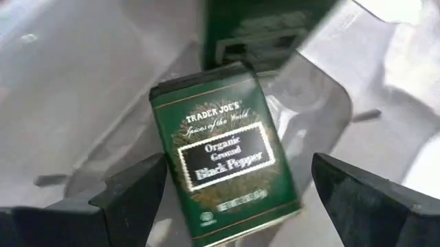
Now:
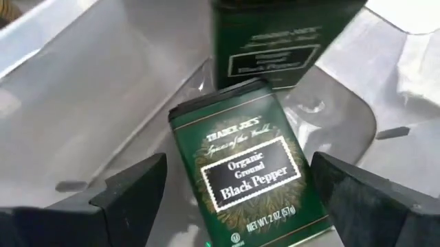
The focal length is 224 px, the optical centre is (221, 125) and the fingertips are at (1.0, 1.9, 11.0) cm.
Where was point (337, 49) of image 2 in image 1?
[321, 39]
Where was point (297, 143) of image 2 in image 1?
[274, 129]
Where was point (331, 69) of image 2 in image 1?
[314, 58]
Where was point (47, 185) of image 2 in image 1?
[28, 181]
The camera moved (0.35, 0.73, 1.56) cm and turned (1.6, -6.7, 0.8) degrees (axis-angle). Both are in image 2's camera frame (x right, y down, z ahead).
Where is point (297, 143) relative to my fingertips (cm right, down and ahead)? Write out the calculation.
Same point in image 1: (274, 129)
Lens distortion: small
Without the rotation = (274, 129) rotated by (-1.6, 6.7, -0.8) degrees = (303, 135)
Shift in y = 135 − 143 = -8 px, too small to triangulate
Depth by eye ≈ 9.1 cm
Right of the camera = (x − centre x) × depth ÷ focal length = (297 − 221) × 9.1 ÷ 224 = 3.1 cm
Down from the camera = (y − centre y) × depth ÷ focal length = (143 − 125) × 9.1 ÷ 224 = 0.7 cm
Offset = (right, down, depth) − fingertips = (3.1, 0.7, 9.1) − (1.0, 1.9, 11.0) = (2.1, -1.2, -1.9) cm
Would closing now pinch that exact spot? maybe
